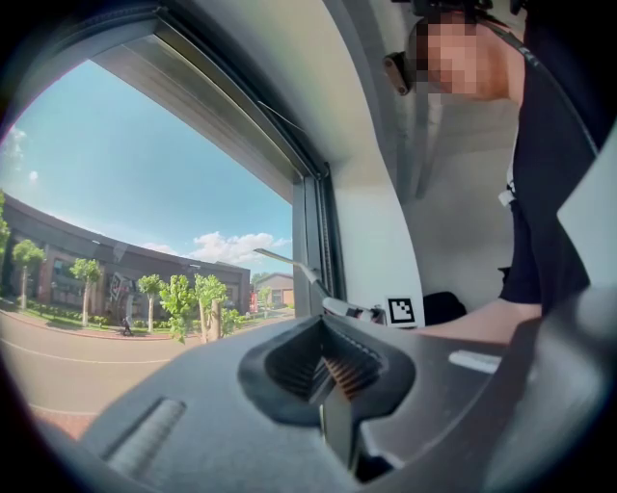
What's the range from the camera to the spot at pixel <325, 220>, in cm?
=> 55 centimeters
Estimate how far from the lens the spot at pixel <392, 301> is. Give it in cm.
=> 27 centimeters
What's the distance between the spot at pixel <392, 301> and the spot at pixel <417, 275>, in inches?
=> 9 inches
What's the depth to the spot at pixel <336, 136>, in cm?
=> 52 centimeters
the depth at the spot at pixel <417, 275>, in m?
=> 0.40 meters
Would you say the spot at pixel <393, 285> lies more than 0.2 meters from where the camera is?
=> yes
